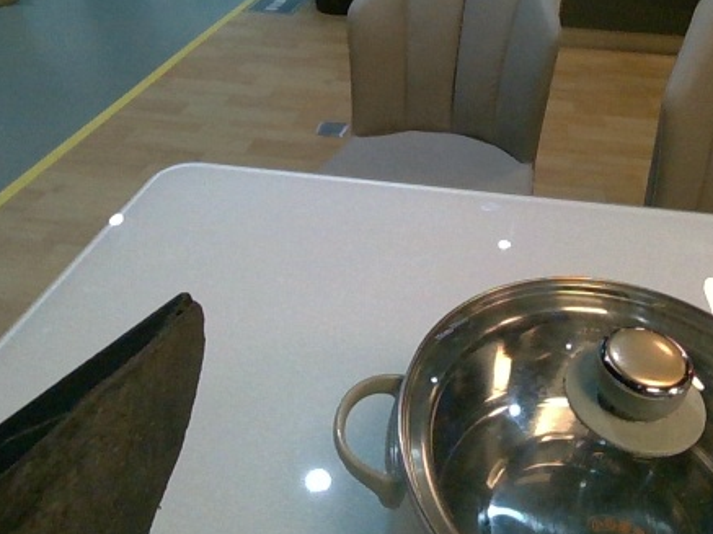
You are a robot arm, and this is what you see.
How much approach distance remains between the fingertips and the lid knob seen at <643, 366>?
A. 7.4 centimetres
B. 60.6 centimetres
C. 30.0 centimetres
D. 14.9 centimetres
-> D
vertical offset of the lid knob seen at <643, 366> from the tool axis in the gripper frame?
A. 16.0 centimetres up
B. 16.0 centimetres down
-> B
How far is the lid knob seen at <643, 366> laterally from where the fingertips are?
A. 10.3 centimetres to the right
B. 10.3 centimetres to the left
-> A
